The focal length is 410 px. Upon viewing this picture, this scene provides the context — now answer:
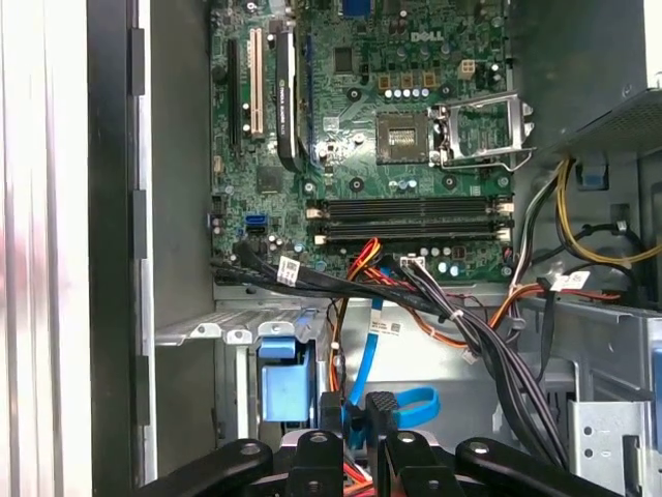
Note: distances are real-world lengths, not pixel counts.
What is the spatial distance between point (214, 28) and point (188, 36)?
0.060 meters

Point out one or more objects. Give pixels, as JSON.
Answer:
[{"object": "flat light-blue cable", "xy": [366, 357]}]

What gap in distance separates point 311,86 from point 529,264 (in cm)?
22.6

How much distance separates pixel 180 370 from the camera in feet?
0.905

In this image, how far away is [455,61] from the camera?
331mm

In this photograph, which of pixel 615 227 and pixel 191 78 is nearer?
pixel 191 78

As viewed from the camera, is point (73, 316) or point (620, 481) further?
point (73, 316)

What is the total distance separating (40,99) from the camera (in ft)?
1.205

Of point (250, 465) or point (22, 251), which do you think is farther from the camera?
point (22, 251)

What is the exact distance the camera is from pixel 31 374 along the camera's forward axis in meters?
0.365

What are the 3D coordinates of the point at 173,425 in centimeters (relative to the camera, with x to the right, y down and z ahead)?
(-9.8, 10.8, 25.7)

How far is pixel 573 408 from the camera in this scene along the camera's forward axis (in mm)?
184

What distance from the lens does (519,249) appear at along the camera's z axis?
0.330 m

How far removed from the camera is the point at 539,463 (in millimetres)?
100

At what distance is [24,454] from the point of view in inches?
14.32

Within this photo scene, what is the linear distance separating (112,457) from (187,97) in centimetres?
22.7

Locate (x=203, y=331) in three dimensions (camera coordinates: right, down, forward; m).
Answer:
(-0.060, 0.038, 0.196)

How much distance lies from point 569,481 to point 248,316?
199 millimetres
